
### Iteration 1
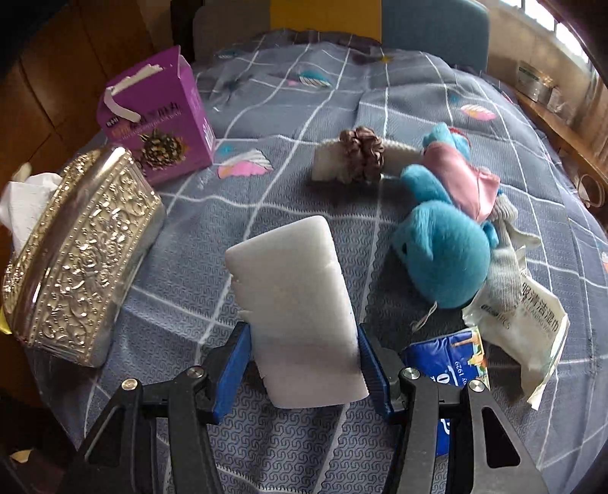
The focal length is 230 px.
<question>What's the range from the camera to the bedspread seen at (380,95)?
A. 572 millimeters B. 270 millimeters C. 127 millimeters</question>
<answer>B.</answer>

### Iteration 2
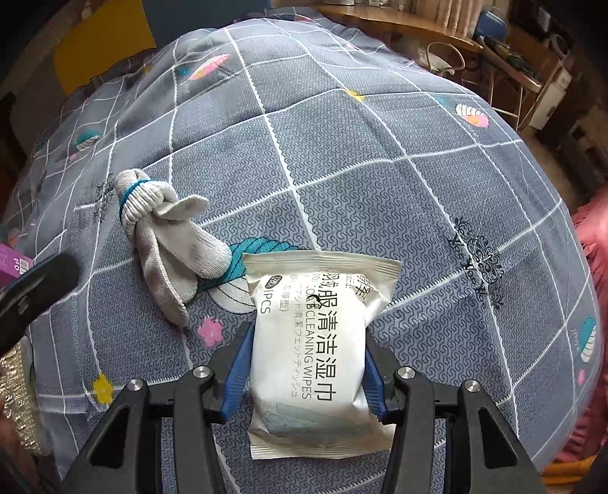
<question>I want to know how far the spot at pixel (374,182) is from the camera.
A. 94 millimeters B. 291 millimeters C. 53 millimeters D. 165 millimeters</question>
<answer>D.</answer>
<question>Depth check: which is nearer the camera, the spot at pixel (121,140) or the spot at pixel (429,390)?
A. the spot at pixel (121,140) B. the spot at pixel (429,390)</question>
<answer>B.</answer>
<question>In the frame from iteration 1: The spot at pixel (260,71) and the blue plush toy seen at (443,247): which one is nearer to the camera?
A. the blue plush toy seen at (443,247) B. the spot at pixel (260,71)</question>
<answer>A.</answer>
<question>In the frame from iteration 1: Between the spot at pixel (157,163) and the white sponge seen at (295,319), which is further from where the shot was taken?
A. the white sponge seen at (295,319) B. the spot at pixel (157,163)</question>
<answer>B.</answer>
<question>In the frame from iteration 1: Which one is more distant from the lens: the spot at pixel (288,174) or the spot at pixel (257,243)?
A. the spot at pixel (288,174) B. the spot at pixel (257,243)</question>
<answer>A.</answer>
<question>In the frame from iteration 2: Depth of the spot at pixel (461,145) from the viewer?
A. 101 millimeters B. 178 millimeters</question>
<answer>B.</answer>
